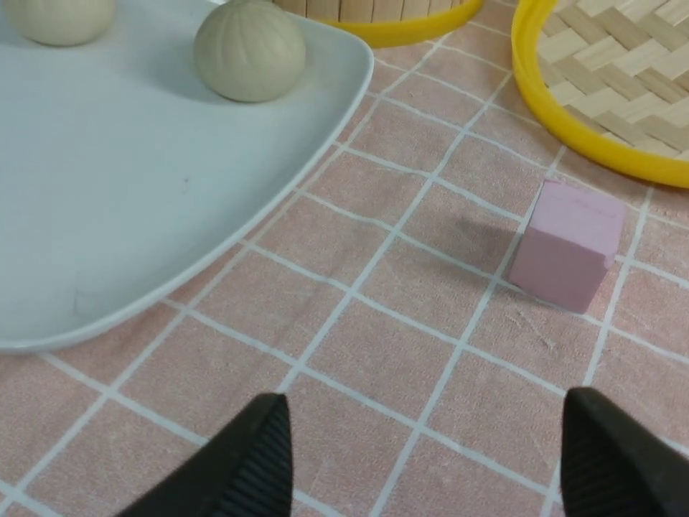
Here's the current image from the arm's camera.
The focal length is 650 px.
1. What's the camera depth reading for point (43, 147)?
29.7 centimetres
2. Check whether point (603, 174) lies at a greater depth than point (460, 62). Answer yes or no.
No
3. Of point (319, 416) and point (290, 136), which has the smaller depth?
Point (319, 416)
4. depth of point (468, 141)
32.7 centimetres
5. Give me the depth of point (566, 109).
35.1 centimetres
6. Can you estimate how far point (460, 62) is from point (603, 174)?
11.4 centimetres
